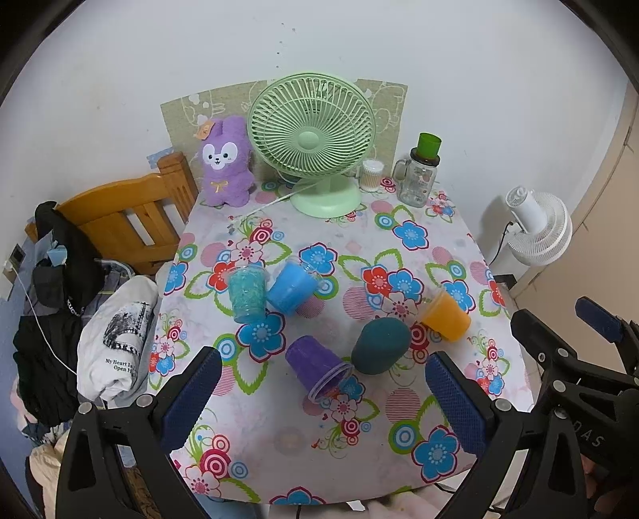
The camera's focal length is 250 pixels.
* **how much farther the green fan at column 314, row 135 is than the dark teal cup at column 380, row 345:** 62 mm
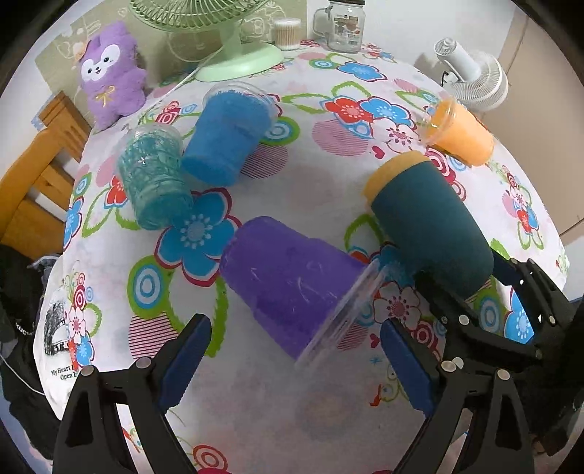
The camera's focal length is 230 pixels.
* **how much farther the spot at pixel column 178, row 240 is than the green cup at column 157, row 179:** 39 mm
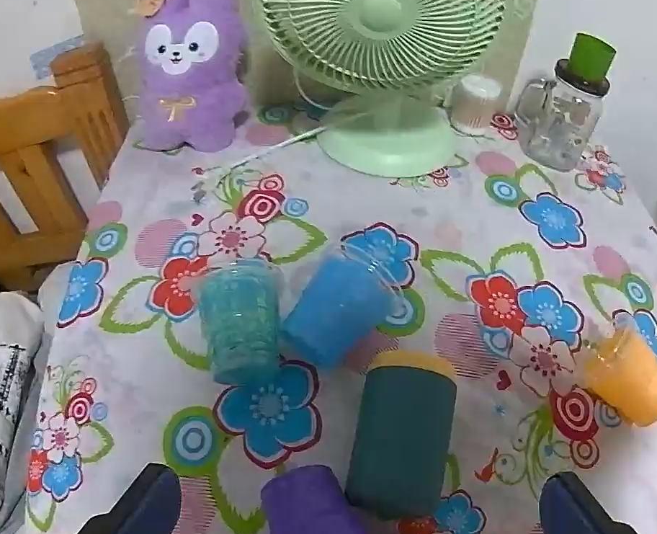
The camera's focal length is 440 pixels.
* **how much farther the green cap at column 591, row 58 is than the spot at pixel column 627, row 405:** 120 mm
